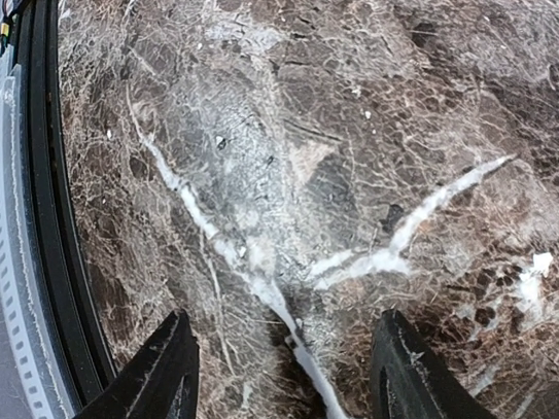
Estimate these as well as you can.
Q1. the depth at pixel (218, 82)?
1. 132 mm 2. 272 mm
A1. 1

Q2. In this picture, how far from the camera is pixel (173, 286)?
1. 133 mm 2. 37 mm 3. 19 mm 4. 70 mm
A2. 1

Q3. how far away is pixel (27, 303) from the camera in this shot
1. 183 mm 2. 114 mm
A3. 1

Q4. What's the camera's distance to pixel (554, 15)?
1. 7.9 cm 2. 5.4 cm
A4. 1

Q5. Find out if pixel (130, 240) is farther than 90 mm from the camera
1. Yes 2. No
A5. 1

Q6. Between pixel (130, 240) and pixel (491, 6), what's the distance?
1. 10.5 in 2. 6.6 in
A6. 2

